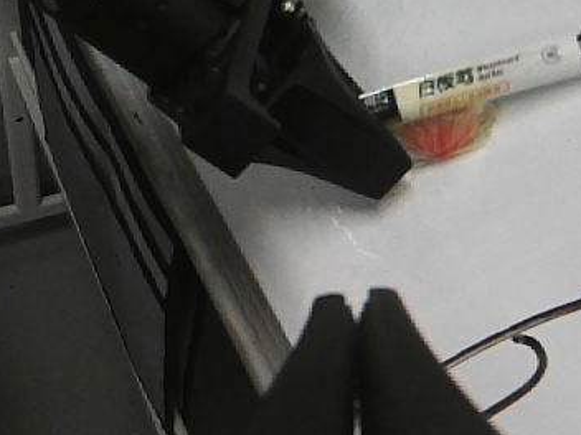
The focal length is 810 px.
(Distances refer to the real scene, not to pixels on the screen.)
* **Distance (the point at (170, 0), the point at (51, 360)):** 108.1 cm
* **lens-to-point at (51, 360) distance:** 125.0 cm
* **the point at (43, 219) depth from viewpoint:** 136.3 cm
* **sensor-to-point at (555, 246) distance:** 27.7 cm
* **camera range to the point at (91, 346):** 125.6 cm
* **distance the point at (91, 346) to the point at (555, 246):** 106.6 cm
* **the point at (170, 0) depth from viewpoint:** 25.0 cm
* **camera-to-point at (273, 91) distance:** 26.9 cm
